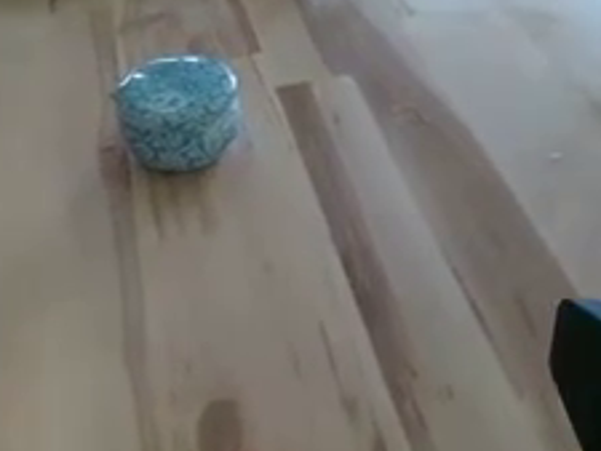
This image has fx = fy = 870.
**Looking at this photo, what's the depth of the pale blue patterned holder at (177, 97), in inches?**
Along the camera's viewing axis, the pale blue patterned holder at (177, 97) is 16.9 inches out.

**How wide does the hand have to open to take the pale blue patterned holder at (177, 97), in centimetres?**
The width across the pale blue patterned holder at (177, 97) works out to 6.0 centimetres.

